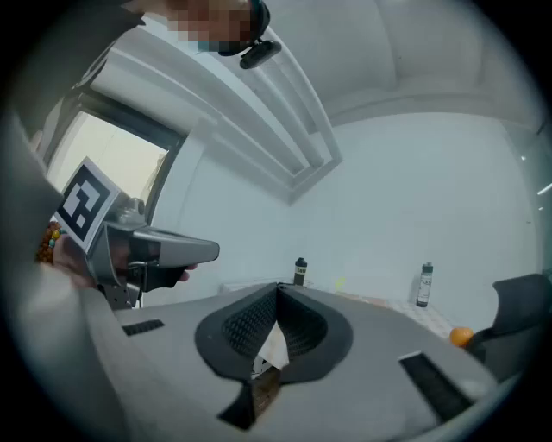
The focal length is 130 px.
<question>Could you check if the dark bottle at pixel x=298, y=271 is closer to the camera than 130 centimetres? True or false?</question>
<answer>True</answer>
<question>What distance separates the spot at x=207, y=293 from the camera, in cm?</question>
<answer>About 65.9 centimetres from the camera.</answer>
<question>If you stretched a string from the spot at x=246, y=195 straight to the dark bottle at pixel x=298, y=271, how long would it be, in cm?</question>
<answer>Estimated: 65.4 centimetres.</answer>
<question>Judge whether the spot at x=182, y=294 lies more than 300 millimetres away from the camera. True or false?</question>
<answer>True</answer>
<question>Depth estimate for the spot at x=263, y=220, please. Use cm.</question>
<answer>About 104.1 centimetres.</answer>
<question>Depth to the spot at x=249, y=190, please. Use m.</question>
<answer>Approximately 0.946 metres.</answer>
